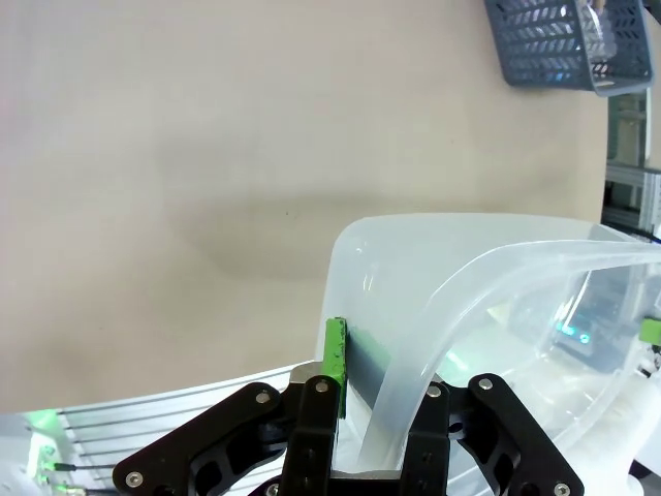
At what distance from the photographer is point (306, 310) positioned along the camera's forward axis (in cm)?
35.9

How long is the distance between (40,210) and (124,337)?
0.13m

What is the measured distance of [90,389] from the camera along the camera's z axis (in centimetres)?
29.0

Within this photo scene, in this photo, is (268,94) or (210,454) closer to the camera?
(210,454)

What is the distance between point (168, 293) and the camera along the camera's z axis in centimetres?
30.1

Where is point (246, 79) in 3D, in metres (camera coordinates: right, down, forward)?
(-0.068, -0.141, 0.275)

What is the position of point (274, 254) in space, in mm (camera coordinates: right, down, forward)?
(-50, 1, 329)

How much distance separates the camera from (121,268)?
278mm

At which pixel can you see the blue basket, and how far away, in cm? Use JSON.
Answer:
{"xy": [553, 42], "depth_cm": 28.8}

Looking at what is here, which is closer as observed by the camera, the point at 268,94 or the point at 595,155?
the point at 268,94

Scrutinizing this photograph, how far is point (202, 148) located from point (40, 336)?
22.5 centimetres

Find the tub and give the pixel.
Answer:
[465,269]

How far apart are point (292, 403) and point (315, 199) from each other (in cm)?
24.3

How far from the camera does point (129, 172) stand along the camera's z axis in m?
0.26

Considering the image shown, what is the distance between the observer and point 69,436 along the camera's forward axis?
41.3cm

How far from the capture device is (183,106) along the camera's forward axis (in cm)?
26.2

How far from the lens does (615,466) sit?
0.31m

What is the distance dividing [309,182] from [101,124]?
0.599 feet

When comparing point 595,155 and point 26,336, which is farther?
point 595,155
